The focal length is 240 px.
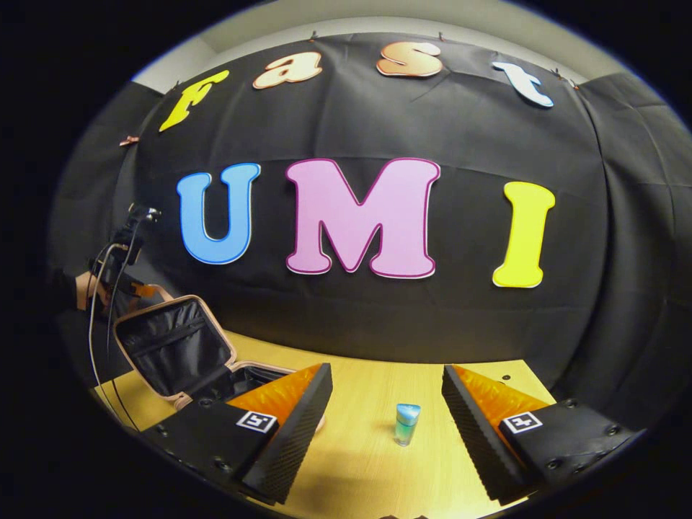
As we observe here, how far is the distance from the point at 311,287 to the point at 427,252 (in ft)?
0.994

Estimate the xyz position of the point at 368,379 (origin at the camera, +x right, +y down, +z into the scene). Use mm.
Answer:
(49, 370, 548)

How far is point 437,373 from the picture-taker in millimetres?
542

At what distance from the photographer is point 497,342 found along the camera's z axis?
1.678ft

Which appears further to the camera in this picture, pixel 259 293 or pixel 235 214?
pixel 259 293

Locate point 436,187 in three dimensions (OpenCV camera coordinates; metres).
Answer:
(0.195, -0.184, 0.461)

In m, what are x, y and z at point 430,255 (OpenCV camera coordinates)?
(0.189, -0.011, 0.490)

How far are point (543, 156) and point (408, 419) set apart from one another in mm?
757

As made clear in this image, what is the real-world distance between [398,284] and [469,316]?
213 mm

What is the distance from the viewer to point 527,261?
1.453 ft

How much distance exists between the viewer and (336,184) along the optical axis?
495mm

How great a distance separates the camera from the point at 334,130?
482 mm

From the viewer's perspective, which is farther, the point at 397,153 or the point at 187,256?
the point at 187,256

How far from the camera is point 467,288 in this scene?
1.613 feet

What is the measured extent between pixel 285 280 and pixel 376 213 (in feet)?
0.993

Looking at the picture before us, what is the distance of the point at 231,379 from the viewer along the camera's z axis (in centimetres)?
47.1

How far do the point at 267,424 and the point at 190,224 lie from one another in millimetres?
710

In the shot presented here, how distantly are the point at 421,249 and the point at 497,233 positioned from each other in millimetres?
192

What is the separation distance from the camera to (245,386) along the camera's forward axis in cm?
48.4

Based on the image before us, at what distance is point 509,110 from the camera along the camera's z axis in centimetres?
39.3

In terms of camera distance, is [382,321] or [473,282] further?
[382,321]
